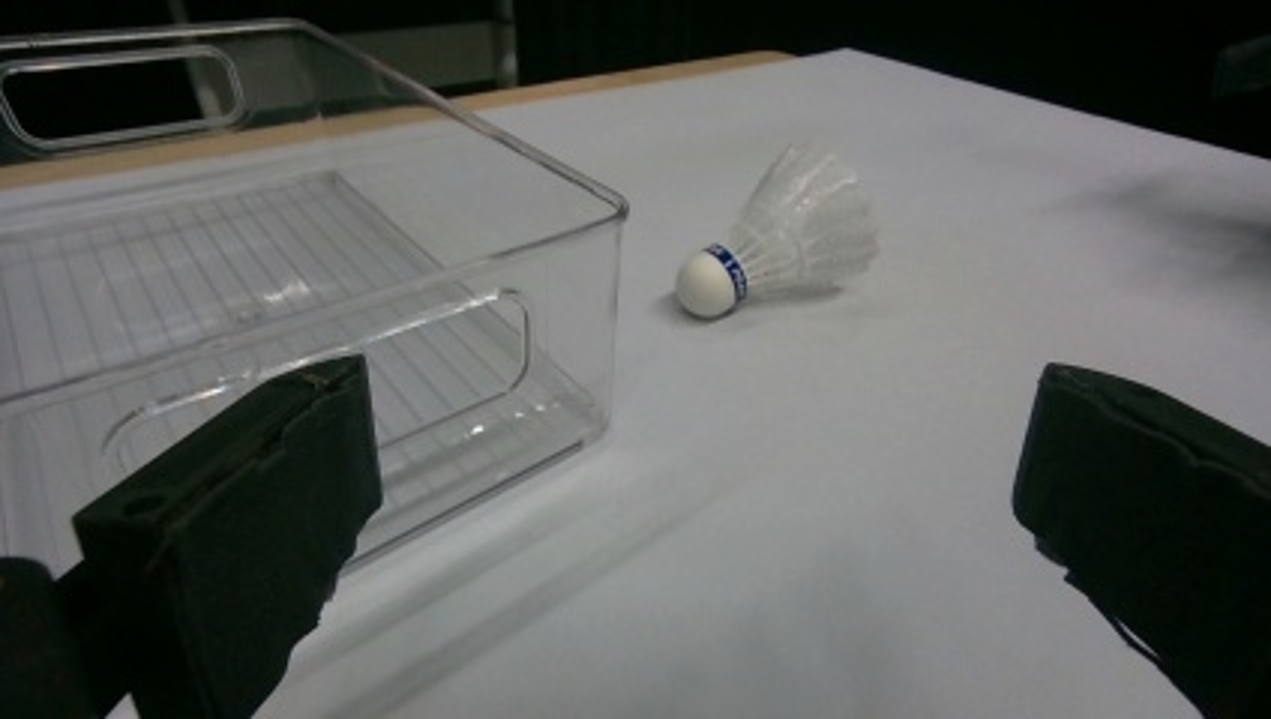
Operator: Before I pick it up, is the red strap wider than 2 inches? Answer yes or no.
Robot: No red strap in view.
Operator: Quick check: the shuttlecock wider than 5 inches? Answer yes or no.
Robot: No.
